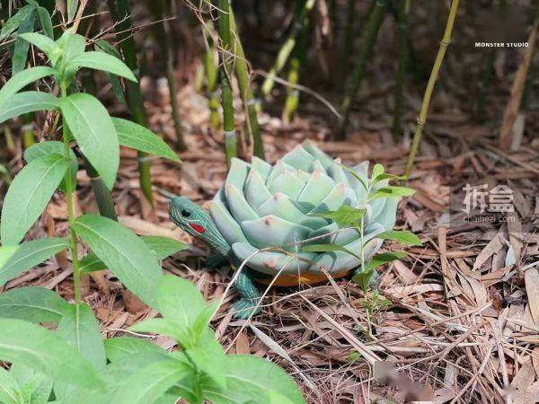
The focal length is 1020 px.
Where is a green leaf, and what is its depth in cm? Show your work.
Position in the image: (92, 133)
Opposite edges: (75, 93), (113, 184)
Span in the image = sqrt((113 - 75)^2 + (184 - 93)^2) = 99 px
Physical span ≈ 7.0 cm
Depth = focal length * physical span / span in the image = 1020 * 7.0 / 99 = 72.1 cm
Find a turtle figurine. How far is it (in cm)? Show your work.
Position in the image: (287, 220)
Opposite edges: (178, 225), (397, 202)
Span in the image = sqrt((397 - 178)^2 + (225 - 202)^2) = 220 px
Physical span ≈ 20.0 cm
Depth = focal length * physical span / span in the image = 1020 * 20.0 / 220 = 92.7 cm
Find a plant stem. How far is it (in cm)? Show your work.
Position in the image: (71, 214)
Opposite edges: (62, 81), (78, 314)
Span in the image = sqrt((78 - 62)^2 + (314 - 81)^2) = 234 px
Physical span ≈ 18.3 cm
Depth = focal length * physical span / span in the image = 1020 * 18.3 / 234 = 79.8 cm
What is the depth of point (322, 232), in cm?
90.9
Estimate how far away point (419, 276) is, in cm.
97.5
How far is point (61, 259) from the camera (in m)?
1.04
